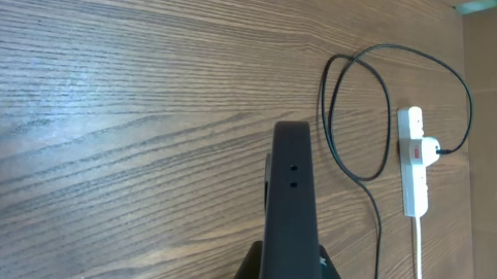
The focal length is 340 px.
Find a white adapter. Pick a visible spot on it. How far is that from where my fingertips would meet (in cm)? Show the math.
Where the fingertips would meet: pixel (290, 259), depth ≈ 9.5 cm
White adapter: pixel (420, 146), depth ≈ 59.5 cm
Forward = object depth - fingertip depth = 59.5 - 9.5 = 50.0 cm
Right of the fingertips ≈ 22.5 cm
Down from the fingertips ≈ -2.3 cm
Distance = √(forward² + right² + down²) = √(50.0² + 22.5² + (-2.3)²) = 54.9 cm
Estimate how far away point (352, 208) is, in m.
0.517
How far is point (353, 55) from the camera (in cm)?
52.7
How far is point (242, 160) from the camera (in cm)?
36.9
